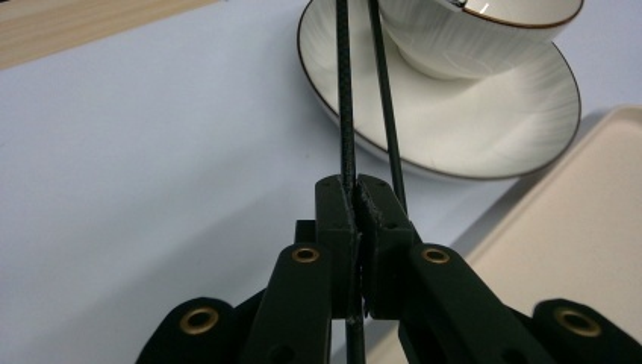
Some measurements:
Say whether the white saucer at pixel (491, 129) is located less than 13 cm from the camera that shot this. no
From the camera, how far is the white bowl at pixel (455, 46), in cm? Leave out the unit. 17.2
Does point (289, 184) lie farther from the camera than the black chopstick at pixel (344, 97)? yes
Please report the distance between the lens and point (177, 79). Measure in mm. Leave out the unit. 207
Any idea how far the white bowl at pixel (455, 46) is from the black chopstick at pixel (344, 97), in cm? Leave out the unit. 9.1
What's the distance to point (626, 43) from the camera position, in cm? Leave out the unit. 29.7
